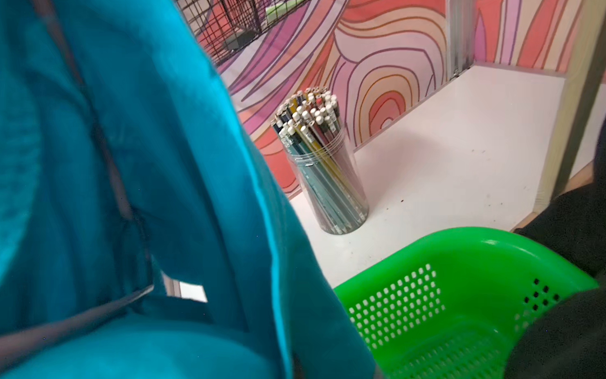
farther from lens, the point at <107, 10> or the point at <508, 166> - the point at <508, 166>
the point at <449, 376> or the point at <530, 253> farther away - the point at <449, 376>
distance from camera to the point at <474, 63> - 630 mm
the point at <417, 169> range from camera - 463 mm
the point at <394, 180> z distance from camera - 464 mm
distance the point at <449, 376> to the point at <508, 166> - 281 mm
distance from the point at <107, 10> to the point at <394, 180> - 447 mm
